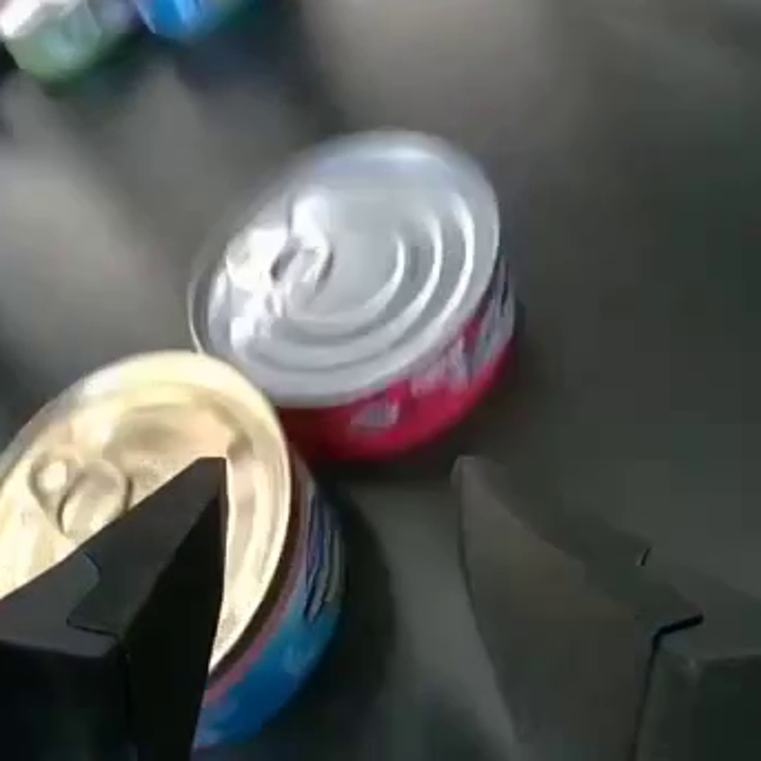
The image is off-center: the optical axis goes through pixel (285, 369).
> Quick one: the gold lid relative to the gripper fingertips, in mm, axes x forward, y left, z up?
(57, 38, 10)
